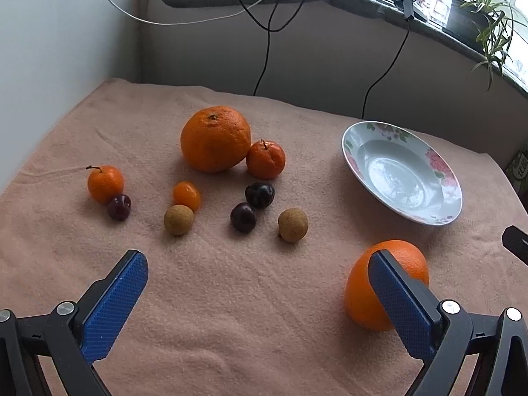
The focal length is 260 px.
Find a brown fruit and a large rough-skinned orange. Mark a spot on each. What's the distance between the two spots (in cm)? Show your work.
Brown fruit: pixel (293, 222), depth ≈ 21.7 cm
Large rough-skinned orange: pixel (217, 136), depth ≈ 24.0 cm
Difference across the image ≈ 10.2 cm
Depth difference = 24.0 − 21.7 = 2.3 cm
Total distance = √(difference across the image² + depth difference²) = √(10.2² + 2.3²) = 10.5 cm
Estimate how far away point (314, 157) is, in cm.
31.1
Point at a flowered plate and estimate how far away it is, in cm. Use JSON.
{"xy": [394, 164], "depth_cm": 32.6}
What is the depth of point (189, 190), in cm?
22.8
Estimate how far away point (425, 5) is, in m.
0.847
